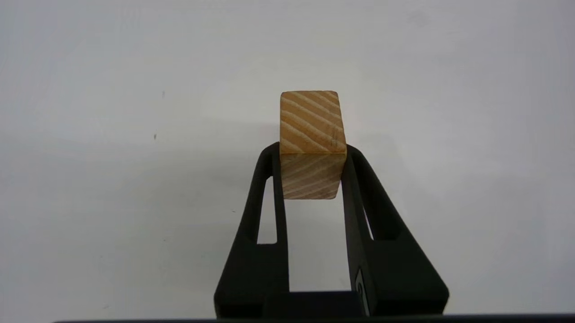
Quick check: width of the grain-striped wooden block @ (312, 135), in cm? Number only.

2.7

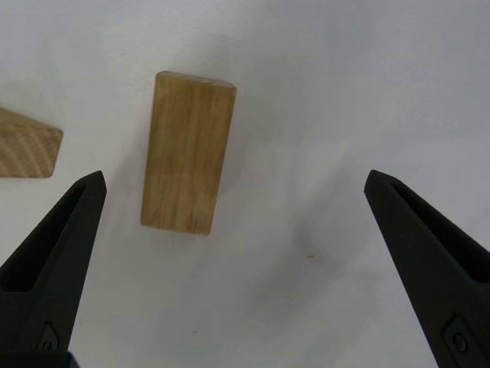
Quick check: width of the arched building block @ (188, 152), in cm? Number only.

2.9

